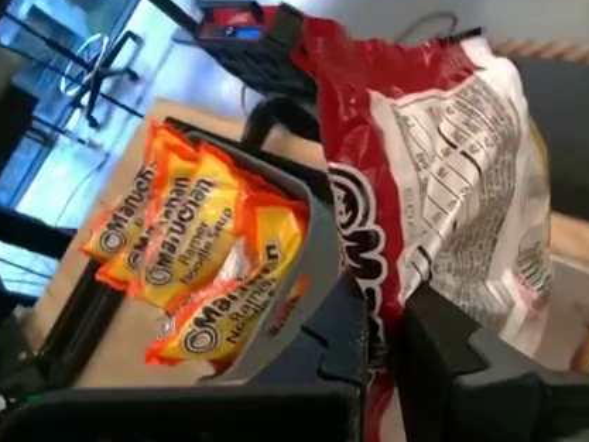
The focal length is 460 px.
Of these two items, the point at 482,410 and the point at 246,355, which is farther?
the point at 246,355

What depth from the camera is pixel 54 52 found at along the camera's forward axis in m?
3.038

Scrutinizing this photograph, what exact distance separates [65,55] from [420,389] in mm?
3437

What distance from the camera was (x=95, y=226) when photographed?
1.241 ft

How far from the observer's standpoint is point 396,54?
0.341 ft

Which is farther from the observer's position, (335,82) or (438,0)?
(438,0)

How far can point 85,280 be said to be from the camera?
55.2cm

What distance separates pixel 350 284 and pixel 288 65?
140.6 centimetres

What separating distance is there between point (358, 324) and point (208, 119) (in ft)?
1.597

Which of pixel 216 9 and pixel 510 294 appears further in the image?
pixel 216 9

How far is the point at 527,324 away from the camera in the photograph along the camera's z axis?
0.126 meters

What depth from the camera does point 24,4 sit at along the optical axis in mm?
2915

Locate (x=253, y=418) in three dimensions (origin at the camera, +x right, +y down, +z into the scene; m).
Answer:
(-0.003, 0.015, 0.036)

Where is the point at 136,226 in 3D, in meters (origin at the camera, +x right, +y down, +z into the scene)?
(-0.118, 0.004, 0.357)

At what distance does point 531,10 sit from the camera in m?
1.286

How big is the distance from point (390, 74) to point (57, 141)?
11.612 ft

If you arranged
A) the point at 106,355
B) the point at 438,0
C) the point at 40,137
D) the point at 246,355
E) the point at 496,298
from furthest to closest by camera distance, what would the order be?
the point at 40,137 > the point at 438,0 > the point at 106,355 > the point at 246,355 > the point at 496,298

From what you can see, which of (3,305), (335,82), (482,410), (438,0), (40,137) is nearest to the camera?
(482,410)

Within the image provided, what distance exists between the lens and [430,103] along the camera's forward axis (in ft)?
0.334

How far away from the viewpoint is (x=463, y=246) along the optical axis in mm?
105

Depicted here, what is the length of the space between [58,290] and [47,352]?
3.50 inches

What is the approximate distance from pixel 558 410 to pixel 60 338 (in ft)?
1.934

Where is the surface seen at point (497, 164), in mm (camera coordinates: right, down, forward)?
(50, -14, 108)
